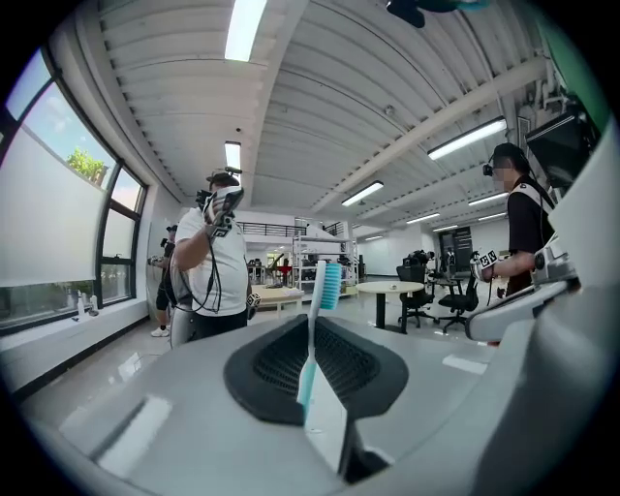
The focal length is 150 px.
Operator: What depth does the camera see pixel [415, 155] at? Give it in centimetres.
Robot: Somewhere near 198.8 centimetres.
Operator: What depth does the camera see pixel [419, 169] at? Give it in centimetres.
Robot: Somewhere near 232.8 centimetres.
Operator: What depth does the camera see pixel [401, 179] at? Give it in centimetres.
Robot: Somewhere near 280.9 centimetres.
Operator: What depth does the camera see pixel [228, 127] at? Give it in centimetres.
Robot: Somewhere near 149.6 centimetres.
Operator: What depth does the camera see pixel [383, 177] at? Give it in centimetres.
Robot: Somewhere near 281.4 centimetres.
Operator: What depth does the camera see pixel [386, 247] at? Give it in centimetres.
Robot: Somewhere near 519.4 centimetres.
